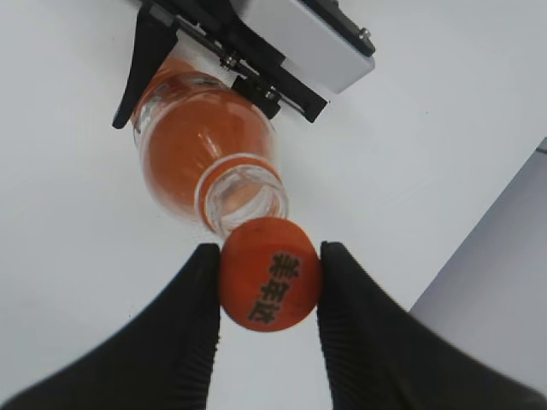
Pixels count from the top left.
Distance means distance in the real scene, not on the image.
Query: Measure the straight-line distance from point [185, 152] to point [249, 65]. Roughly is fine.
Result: 0.12m.
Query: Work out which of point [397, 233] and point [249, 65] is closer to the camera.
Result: Point [249, 65].
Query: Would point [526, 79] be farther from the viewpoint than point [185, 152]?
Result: Yes.
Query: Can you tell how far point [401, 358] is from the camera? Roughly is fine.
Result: 0.07m.
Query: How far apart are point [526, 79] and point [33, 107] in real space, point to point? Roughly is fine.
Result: 0.47m.
